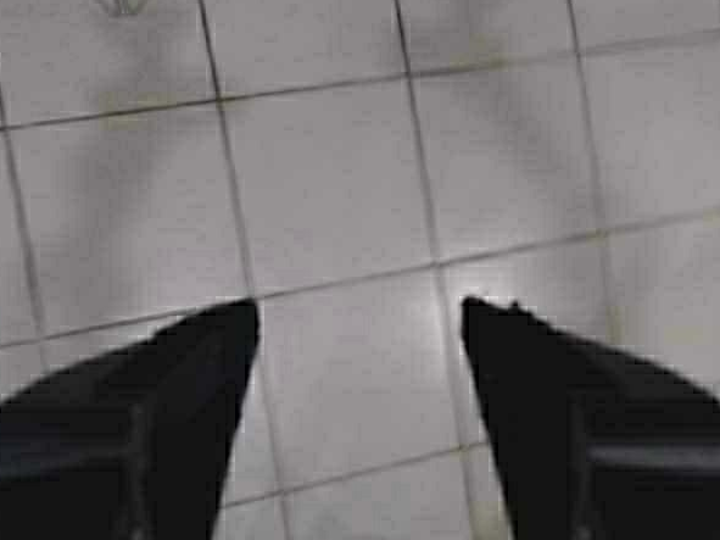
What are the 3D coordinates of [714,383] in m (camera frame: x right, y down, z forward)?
(0.595, 0.190, 1.342)

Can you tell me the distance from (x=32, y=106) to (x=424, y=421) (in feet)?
2.321

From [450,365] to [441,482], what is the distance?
18.1 cm

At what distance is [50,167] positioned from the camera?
3.570ft

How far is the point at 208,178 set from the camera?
1.136 meters

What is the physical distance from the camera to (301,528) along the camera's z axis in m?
1.180

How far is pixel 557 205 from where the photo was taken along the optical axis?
1261mm

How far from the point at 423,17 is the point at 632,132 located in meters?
0.384

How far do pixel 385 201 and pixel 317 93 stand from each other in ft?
0.605

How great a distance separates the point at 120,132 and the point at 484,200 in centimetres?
53.6

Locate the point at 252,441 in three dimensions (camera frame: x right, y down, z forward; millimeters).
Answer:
(-154, 248, 1159)

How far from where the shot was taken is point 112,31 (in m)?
1.102

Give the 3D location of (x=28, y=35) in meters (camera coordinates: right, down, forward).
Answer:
(-0.436, -0.309, 1.078)

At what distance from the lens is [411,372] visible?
1.213 meters

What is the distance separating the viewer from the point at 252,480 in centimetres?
116.1

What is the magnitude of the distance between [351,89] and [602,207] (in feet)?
1.445

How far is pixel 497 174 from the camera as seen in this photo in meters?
1.236

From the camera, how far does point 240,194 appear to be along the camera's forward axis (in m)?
1.146
